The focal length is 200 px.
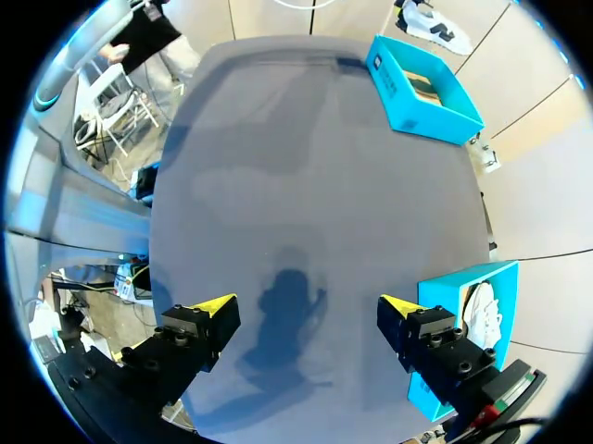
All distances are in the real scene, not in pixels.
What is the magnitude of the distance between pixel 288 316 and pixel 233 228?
8.49 inches

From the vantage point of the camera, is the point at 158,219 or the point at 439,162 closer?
the point at 158,219

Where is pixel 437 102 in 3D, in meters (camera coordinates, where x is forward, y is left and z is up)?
(0.506, -0.489, 0.479)

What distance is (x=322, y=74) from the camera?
48.2 cm

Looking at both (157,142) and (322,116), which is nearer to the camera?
(322,116)

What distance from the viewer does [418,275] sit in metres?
0.401

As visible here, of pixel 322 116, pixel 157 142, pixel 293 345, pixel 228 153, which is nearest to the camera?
pixel 293 345

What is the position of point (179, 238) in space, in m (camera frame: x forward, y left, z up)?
(0.372, 0.295, -0.024)

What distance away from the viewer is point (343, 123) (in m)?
0.450

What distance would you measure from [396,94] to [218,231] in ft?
1.850

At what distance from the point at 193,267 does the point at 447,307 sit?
1.749ft

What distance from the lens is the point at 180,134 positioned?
1.352 ft

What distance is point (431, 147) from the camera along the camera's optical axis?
1.530 ft

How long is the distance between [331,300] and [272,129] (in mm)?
418

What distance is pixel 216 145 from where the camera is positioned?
41.4 centimetres

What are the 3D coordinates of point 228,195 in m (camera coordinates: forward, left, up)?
(0.397, 0.177, 0.070)

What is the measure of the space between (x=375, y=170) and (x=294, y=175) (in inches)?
7.62

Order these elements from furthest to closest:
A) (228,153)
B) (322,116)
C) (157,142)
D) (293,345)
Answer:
(157,142)
(322,116)
(228,153)
(293,345)

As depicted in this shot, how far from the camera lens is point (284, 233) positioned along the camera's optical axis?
1.291 feet

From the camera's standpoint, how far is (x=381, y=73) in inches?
17.12

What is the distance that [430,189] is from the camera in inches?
17.34

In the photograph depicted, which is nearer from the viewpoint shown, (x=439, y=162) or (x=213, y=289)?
(x=213, y=289)

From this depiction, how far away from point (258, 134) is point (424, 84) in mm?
689
